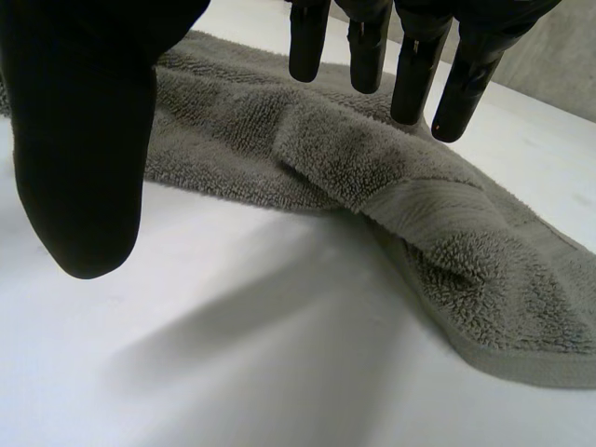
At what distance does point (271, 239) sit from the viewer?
265 mm

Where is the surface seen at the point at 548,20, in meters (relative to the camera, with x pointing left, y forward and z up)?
(-0.401, 0.576, 0.316)

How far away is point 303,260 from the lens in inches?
10.11

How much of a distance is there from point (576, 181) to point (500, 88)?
0.288 meters

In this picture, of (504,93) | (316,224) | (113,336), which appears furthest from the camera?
(504,93)

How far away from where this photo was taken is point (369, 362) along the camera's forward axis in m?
0.215

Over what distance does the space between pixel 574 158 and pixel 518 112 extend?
0.411 ft

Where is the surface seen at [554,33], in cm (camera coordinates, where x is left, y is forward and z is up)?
(-41.1, 57.5, 29.7)

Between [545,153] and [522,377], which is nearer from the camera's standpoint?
[522,377]

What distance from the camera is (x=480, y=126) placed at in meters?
0.483

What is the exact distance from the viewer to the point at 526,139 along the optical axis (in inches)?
18.83

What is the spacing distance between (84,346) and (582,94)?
736 mm

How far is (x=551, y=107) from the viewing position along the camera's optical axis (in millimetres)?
598

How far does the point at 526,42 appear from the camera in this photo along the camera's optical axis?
0.604 meters

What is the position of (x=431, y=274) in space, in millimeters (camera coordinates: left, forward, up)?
(-89, 238, -35)

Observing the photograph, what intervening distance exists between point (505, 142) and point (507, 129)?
45 millimetres

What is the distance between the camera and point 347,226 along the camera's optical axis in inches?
11.23

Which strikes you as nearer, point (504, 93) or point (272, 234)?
point (272, 234)

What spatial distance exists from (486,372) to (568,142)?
1.389ft

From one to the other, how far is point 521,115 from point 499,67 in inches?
5.92

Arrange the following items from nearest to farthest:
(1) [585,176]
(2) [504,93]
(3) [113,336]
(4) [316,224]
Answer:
(3) [113,336]
(4) [316,224]
(1) [585,176]
(2) [504,93]

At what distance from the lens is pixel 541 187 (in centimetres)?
39.2

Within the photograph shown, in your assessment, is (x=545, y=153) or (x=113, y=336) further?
(x=545, y=153)
